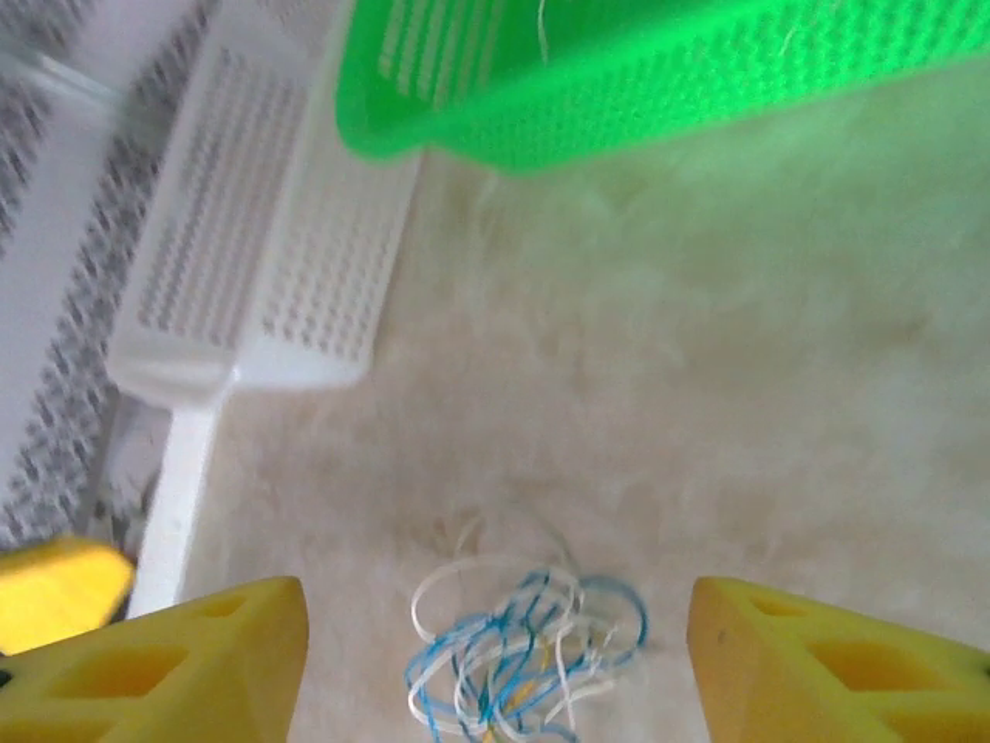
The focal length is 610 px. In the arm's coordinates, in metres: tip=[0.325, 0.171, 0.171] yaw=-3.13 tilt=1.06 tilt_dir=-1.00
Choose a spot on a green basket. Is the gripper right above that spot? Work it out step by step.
Green basket: pixel (458, 76)
Spot straight below the gripper: (823, 614)
Error right in the image ≈ -0.131 m
Error up in the image ≈ 0.299 m
Image right, in the arm's axes = (cos(yaw), sin(yaw)) = (cos(-3.13), sin(-3.13)) = (-1.000, -0.012)
Image up, in the arm's axes = (-sin(yaw), cos(yaw)) = (0.012, -1.000)
Move = error right × image right + error up × image up = -0.131 × (-1.000, -0.012) + 0.299 × (0.012, -1.000) = (0.135, -0.297) m
New position = tip + move = (0.325, 0.171) + (0.135, -0.297) = (0.460, -0.126) m
Length of the move = √(0.135² + (-0.297)²) = 0.326 m
Lined up (within 0.02 m)? 0.326 ≥ 0.02, so no
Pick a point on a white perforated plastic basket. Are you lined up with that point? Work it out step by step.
White perforated plastic basket: pixel (266, 256)
Spot straight below the gripper: (823, 614)
Error right in the image ≈ -0.206 m
Error up in the image ≈ 0.176 m
Image right, in the arm's axes = (cos(yaw), sin(yaw)) = (cos(-3.13), sin(-3.13)) = (-1.000, -0.012)
Image up, in the arm's axes = (-sin(yaw), cos(yaw)) = (0.012, -1.000)
Move = error right × image right + error up × image up = -0.206 × (-1.000, -0.012) + 0.176 × (0.012, -1.000) = (0.208, -0.174) m
New position = tip + move = (0.325, 0.171) + (0.208, -0.174) = (0.533, -0.003) m
Length of the move = √(0.208² + (-0.174)²) = 0.271 m
Lined up (within 0.02 m)? 0.271 ≥ 0.02, so no
